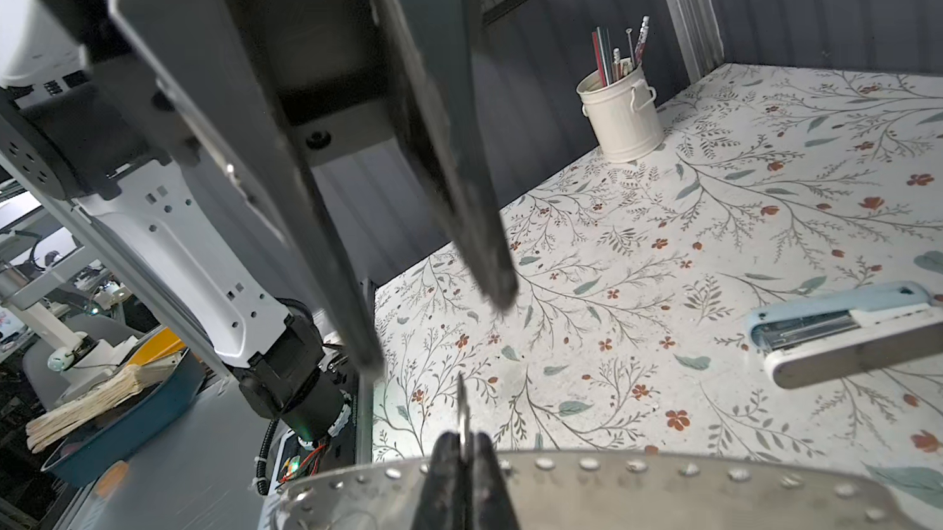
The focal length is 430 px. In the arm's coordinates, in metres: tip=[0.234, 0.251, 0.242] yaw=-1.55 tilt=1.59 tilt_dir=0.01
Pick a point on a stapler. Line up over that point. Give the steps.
Stapler: at (833, 336)
Spot straight below the gripper: (462, 455)
Offset right in the picture ≈ 0.169 m
Offset up in the picture ≈ 0.152 m
Picture right, in the arm's axes = (cos(yaw), sin(yaw)) = (cos(-1.55), sin(-1.55)) = (0.021, -1.000)
Picture up, in the arm's axes = (-sin(yaw), cos(yaw)) = (1.000, 0.021)
Move = offset right × picture right + offset up × picture up = 0.169 × (0.021, -1.000) + 0.152 × (1.000, 0.021) = (0.156, -0.166) m
Goal = tip + move = (0.234, 0.251) + (0.156, -0.166) = (0.390, 0.085) m
Length of the move = √(0.156² + (-0.166)²) = 0.228 m
Lined up before the move (within 0.02 m)? 0.228 ≥ 0.02, so no
